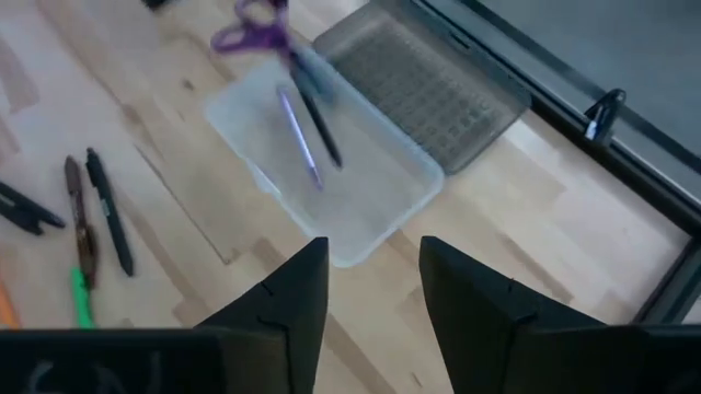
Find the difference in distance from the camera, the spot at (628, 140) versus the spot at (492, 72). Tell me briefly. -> Estimated 1007 mm.
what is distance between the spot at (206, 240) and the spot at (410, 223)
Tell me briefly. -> It's about 193 mm.
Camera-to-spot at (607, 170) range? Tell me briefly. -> 379 mm from the camera.
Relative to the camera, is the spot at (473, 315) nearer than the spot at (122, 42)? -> yes
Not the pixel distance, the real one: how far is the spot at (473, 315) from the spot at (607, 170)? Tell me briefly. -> Roughly 399 mm.
